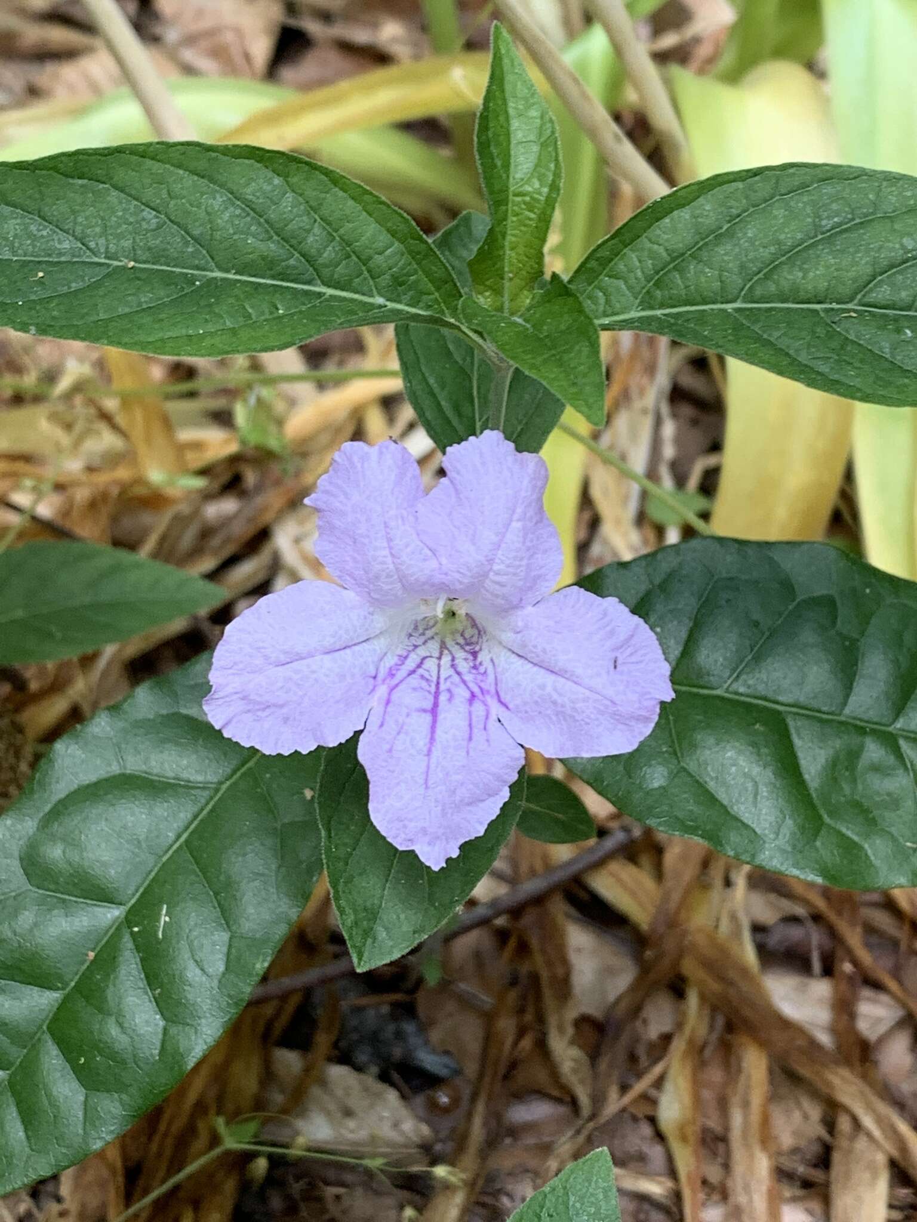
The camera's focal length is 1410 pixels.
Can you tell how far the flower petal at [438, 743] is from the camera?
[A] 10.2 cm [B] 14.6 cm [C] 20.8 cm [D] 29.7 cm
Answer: B
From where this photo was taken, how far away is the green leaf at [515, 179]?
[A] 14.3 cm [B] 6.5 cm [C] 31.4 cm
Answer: A
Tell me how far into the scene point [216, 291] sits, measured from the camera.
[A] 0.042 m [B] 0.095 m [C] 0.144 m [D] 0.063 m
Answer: C
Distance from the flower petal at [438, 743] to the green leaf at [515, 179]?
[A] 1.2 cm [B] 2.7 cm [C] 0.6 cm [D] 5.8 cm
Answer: D
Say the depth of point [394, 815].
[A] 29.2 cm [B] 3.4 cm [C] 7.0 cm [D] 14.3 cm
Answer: D
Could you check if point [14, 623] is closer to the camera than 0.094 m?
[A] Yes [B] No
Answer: B
